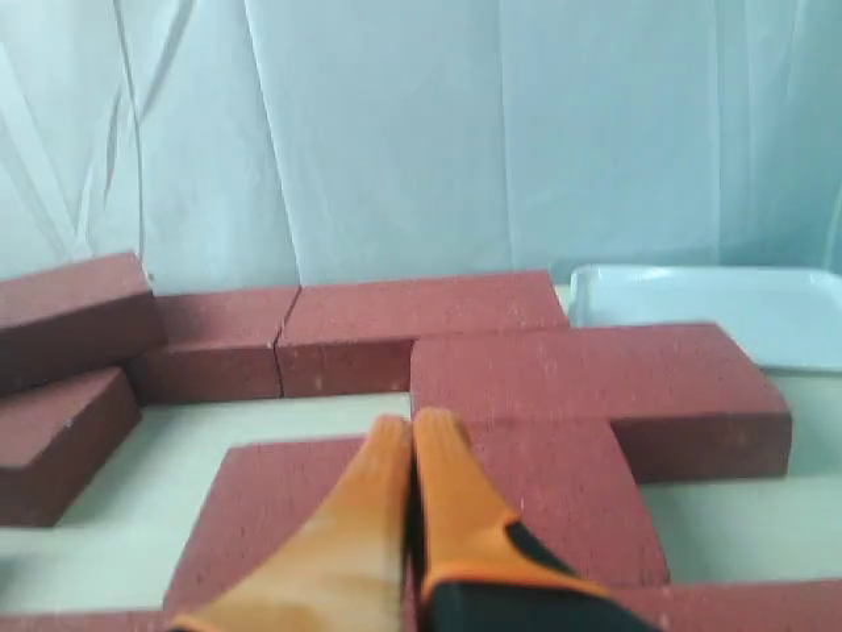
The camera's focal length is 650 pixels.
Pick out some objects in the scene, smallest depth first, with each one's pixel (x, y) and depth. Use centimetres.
red brick: [574, 489]; 34.9 cm
red brick: [680, 402]; 41.1 cm
red brick: [55, 436]; 43.8 cm
red brick: [70, 320]; 49.6 cm
red brick: [351, 339]; 52.1 cm
red brick: [220, 346]; 52.7 cm
white plastic tray: [791, 319]; 59.5 cm
light blue plastic sheet: [226, 142]; 70.0 cm

